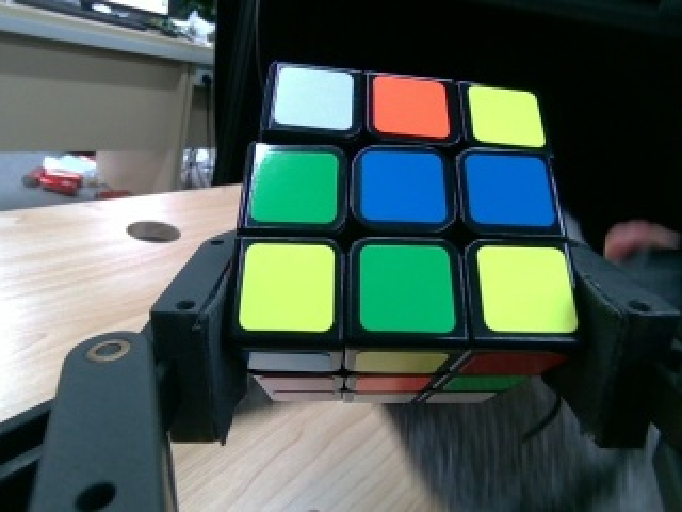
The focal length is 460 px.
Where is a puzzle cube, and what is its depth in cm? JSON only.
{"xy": [406, 229], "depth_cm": 8.6}
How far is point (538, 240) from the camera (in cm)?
8.7
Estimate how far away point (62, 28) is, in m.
1.331
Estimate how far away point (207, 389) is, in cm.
7.5
